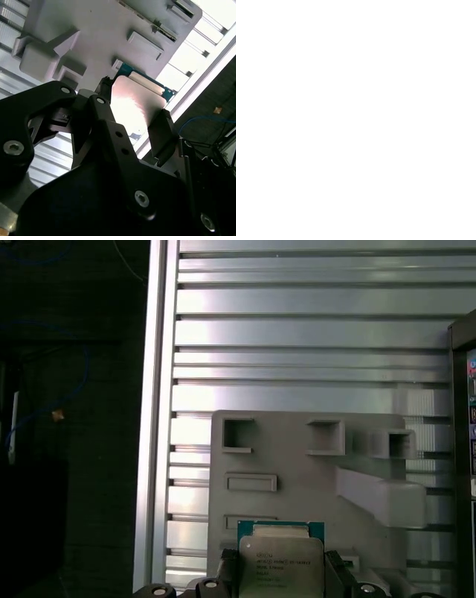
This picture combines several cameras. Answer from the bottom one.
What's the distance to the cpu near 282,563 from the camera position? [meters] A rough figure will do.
About 0.13 m.
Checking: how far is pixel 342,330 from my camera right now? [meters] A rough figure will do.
About 0.34 m from the camera.
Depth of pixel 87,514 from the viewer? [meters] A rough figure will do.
Pixel 87,514 sits about 1.17 m away.
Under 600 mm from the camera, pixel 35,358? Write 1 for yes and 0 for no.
0
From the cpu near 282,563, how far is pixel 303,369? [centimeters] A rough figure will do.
Estimated: 25 cm.
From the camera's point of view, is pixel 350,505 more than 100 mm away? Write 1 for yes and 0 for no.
1
